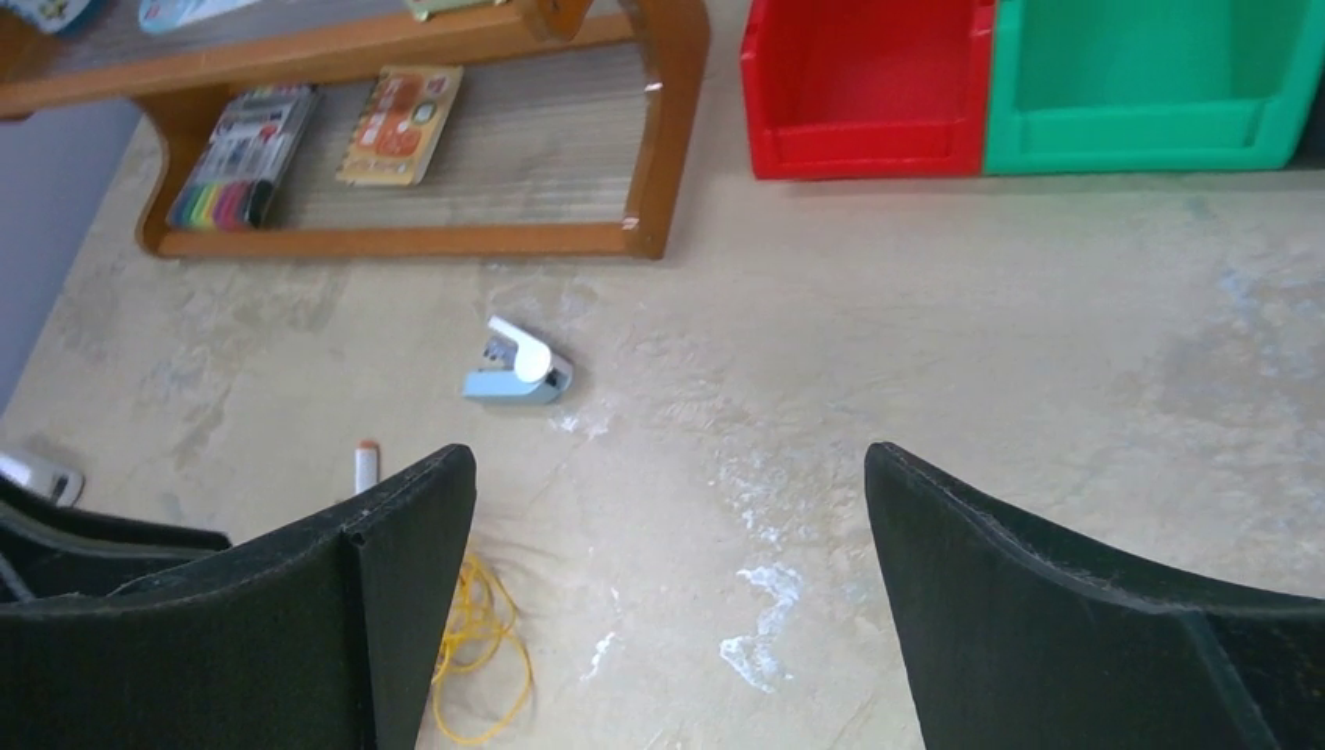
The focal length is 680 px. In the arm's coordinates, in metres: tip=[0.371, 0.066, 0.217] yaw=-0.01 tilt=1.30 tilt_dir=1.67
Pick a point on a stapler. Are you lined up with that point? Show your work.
Stapler: at (532, 382)
Spot straight below the gripper: (830, 564)
Gap right in the picture ≈ -0.158 m
Gap up in the picture ≈ 0.108 m
Picture right, in the arm's axes = (cos(yaw), sin(yaw)) = (cos(-0.01), sin(-0.01)) = (1.000, -0.010)
Picture up, in the arm's axes = (-sin(yaw), cos(yaw)) = (0.010, 1.000)
Move = gap right × picture right + gap up × picture up = -0.158 × (1.000, -0.010) + 0.108 × (0.010, 1.000) = (-0.157, 0.110) m
Goal = tip + move = (0.371, 0.066) + (-0.157, 0.110) = (0.214, 0.176) m
Length of the move = √((-0.157)² + 0.110²) = 0.192 m
Lined up (within 0.02 m)? 0.192 ≥ 0.02, so no
